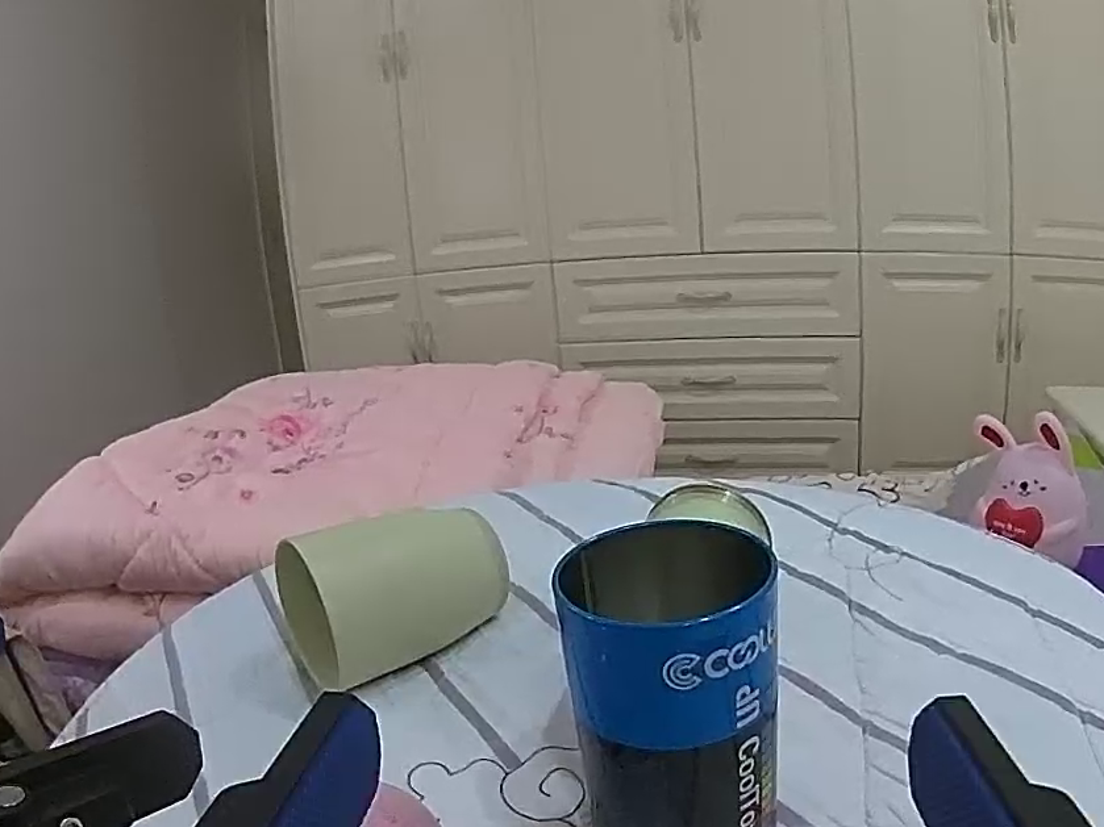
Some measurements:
To grasp the green cup, the gripper must open about 7.2 centimetres.
From the blue can at (688, 759) to the wardrobe at (703, 24) it is 201.6 centimetres.
Along the camera's viewing axis, the green cup is 35.7 centimetres out.
For the wardrobe versus the blue can, closer to the camera is the blue can.
